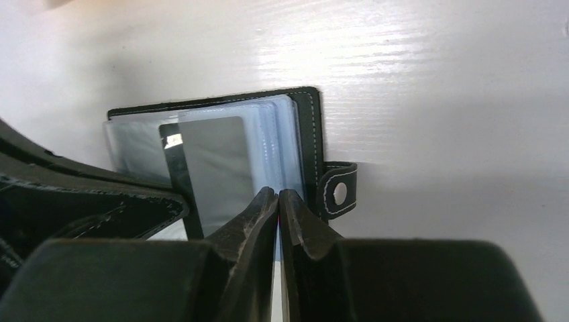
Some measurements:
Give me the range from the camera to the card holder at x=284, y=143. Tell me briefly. Maybe 6.2 in.
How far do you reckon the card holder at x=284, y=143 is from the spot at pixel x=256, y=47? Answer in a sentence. That's roughly 2.2 in.
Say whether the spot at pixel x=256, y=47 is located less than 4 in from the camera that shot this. No
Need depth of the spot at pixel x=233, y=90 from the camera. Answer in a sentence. It's about 6.8 in away.
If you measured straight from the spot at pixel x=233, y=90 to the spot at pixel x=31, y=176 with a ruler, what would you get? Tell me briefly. Around 4.3 in, point to point.
